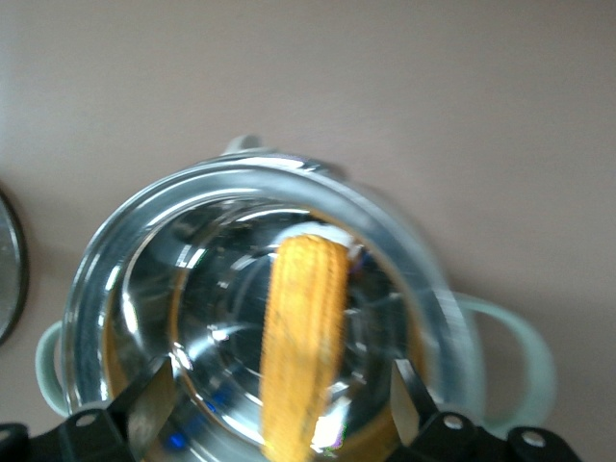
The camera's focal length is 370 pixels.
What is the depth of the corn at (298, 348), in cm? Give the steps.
Physical size ≈ 5.1 cm
Edge pixels: (263, 345), (341, 352)
Size in pixels = √((341 − 263)² + (352 − 345)²) = 78 px
Distance from the camera = focal length × physical size / size in pixels = 370 × 5.1 / 78 = 24.2 cm
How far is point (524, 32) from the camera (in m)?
0.284
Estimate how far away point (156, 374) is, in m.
0.134
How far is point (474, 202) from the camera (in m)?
0.297
